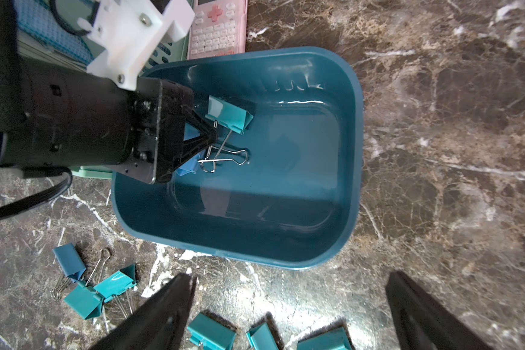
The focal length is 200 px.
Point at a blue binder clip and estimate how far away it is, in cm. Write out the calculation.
Pixel: (83, 299)
Opposite edges: (73, 289), (100, 314)
Span in the image = sqrt((100 - 73)^2 + (314 - 289)^2) = 37 px
Actual span: about 5.2 cm
Depth = focal length * actual span / span in the image = 200 * 5.2 / 37 = 28.1 cm
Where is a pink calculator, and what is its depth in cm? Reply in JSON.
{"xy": [220, 5], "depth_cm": 26.5}
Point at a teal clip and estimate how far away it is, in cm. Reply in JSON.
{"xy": [212, 335], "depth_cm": 21.9}
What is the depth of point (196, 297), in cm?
24.4
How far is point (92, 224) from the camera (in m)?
0.306
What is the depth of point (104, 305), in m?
0.283
